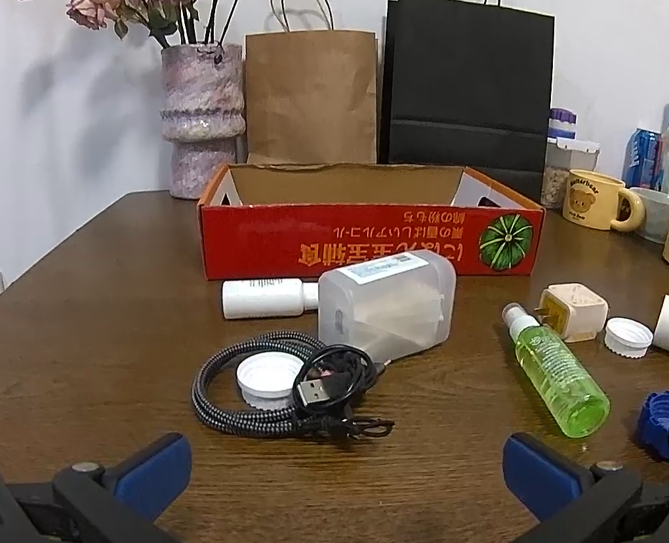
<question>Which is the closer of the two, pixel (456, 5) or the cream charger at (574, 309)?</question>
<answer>Should be the cream charger at (574, 309).</answer>
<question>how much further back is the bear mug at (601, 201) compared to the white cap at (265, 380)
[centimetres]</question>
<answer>By about 39.1cm.</answer>
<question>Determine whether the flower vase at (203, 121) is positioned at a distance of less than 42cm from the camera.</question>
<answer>Nope</answer>
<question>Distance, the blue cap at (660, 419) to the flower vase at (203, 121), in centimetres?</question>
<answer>Around 66.2cm.</answer>
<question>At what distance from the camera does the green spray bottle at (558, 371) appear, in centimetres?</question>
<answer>Roughly 26.3cm.</answer>
